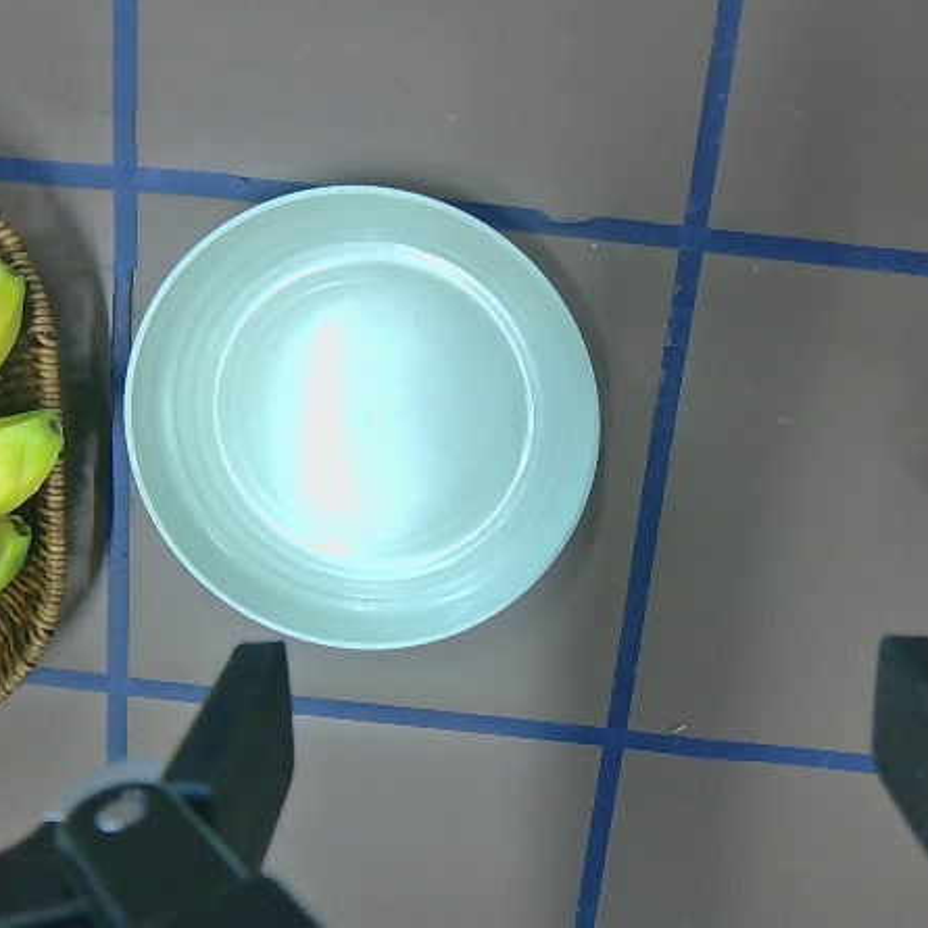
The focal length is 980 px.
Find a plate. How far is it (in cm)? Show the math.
Position in the image: (361, 411)
Edge pixels: (126, 417), (597, 417)
Size in pixels = 597 − 126 = 471 px
True size ≈ 19.6 cm
Depth = focal length × true size ÷ size in pixels = 980 × 19.6 ÷ 471 = 40.8 cm
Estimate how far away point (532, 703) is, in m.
0.465
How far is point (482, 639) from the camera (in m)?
0.457
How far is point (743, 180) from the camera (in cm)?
40.1
